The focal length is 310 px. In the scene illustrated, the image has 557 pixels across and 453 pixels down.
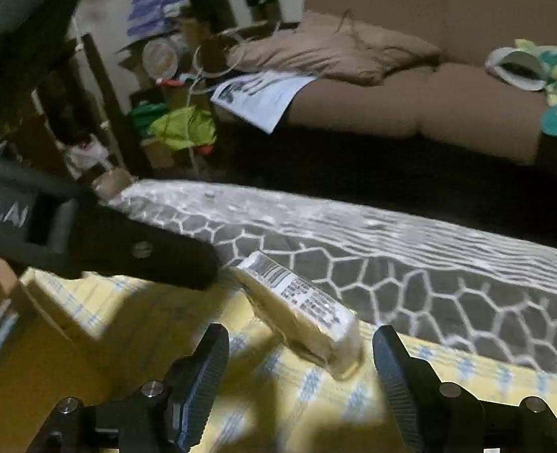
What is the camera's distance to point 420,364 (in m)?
0.08

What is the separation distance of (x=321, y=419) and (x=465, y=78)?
2.779ft

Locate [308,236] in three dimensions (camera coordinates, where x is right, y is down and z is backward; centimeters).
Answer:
(2.6, 0.9, -26.6)

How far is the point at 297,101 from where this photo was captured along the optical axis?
2.371 ft

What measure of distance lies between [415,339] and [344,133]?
0.62 m

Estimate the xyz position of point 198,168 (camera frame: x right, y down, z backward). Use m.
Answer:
(-0.321, -0.234, -1.187)

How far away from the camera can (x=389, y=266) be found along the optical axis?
222 millimetres

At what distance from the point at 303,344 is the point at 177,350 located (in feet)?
0.30

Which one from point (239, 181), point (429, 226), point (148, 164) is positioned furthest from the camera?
point (148, 164)

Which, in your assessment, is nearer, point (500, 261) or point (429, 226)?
point (500, 261)

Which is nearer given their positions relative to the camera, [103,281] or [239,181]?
[103,281]

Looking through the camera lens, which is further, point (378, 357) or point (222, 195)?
point (222, 195)

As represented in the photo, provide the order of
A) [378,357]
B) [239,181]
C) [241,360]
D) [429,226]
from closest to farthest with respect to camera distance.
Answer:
[378,357] → [241,360] → [429,226] → [239,181]

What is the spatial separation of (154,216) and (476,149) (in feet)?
2.04

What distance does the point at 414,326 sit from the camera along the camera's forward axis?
0.18 metres

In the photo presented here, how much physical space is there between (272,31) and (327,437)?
1.20 meters

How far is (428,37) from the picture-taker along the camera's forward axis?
2.852 feet

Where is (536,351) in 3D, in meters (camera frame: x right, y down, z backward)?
(0.168, 0.079, -0.135)

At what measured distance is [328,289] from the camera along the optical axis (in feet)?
0.71

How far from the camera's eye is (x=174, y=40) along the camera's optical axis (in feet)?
3.86

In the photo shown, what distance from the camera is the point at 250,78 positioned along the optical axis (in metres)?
0.83

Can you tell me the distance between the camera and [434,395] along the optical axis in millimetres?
68

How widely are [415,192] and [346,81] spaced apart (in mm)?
322
